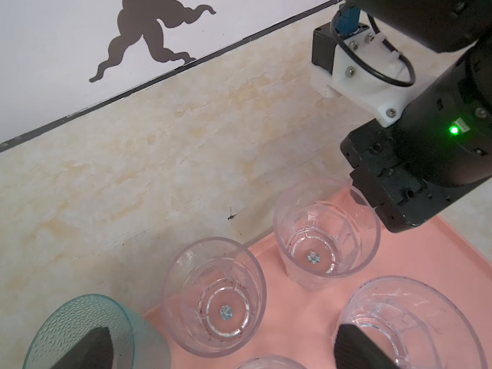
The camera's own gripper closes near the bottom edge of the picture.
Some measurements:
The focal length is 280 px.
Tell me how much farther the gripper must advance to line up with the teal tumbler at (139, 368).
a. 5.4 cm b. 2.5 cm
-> a
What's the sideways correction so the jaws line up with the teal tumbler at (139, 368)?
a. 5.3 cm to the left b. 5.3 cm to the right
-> a
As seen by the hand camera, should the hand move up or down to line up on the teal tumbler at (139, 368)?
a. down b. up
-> a
